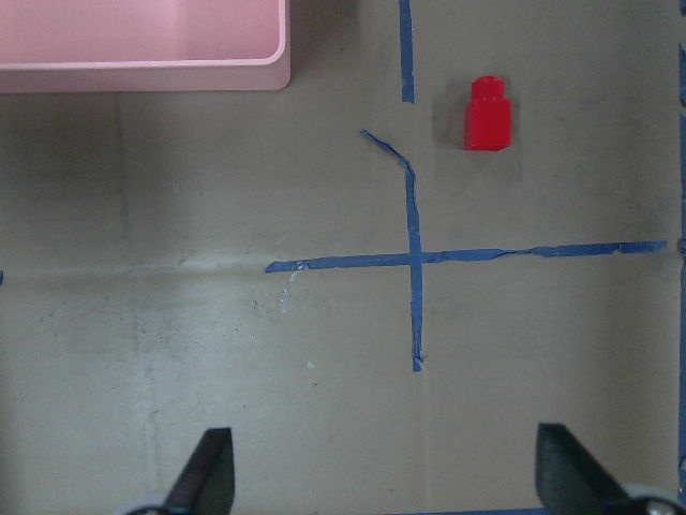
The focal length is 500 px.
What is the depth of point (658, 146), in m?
0.429
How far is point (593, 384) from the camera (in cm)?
44.8
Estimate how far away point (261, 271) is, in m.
0.443
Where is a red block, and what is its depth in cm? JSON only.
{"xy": [489, 109], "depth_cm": 39.7}
